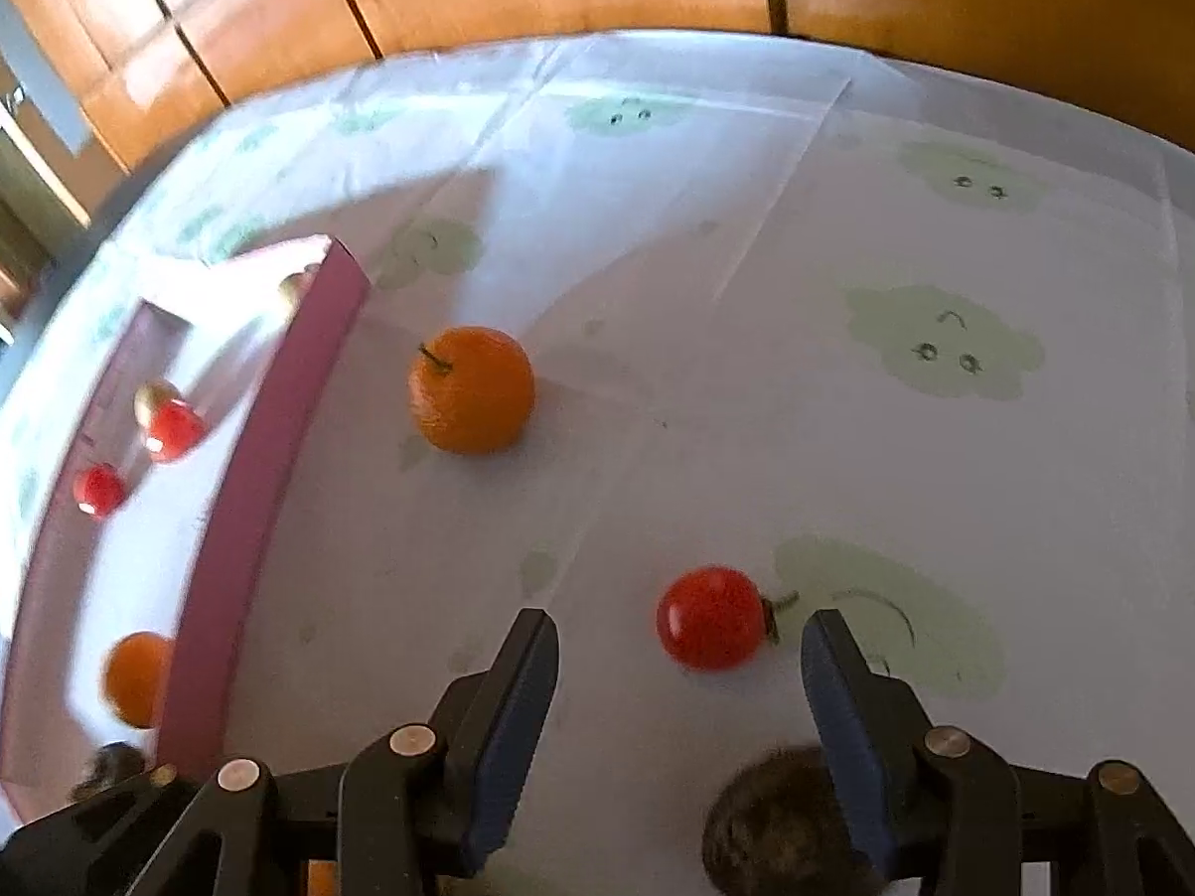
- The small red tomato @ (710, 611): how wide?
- 2.6 cm
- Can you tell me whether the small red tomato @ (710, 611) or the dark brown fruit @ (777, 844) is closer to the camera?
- the dark brown fruit
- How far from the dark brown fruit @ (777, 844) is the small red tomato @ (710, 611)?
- 5.5 cm
